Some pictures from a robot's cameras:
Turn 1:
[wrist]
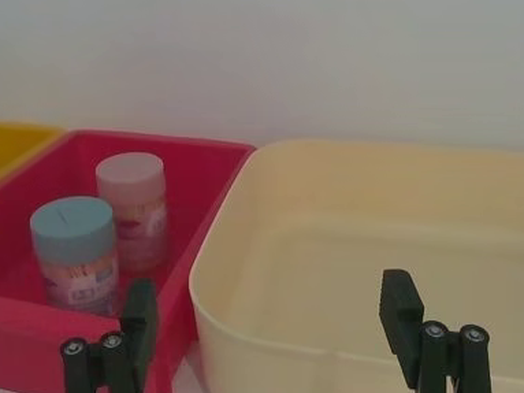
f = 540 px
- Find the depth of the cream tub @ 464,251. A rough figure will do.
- That's 454 mm.
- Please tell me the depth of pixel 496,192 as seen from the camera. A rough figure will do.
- Somewhere near 459 mm.
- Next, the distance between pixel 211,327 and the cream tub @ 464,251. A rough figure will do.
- 276 mm
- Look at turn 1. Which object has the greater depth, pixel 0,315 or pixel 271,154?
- Pixel 271,154 sits farther back.
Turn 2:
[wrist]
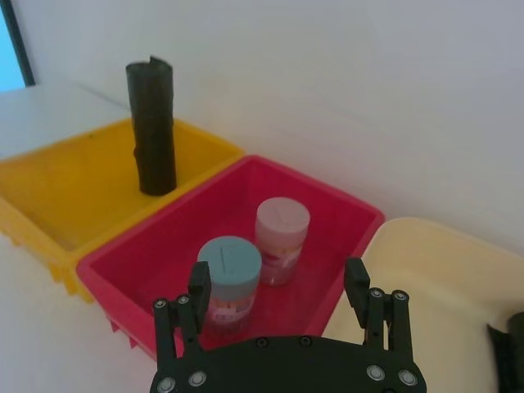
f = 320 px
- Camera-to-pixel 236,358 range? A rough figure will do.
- About 107 mm from the camera.
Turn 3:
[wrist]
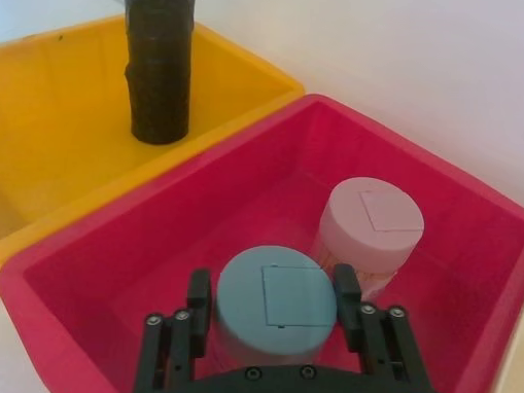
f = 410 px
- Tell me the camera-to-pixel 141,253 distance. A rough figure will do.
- 231 mm, roughly.
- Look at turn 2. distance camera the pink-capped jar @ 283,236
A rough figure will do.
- It's about 287 mm away.
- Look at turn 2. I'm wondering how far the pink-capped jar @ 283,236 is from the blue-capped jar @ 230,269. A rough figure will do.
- Close to 65 mm.
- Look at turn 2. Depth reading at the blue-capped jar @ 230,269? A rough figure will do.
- It's 242 mm away.
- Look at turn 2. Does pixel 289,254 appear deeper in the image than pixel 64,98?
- Nope.
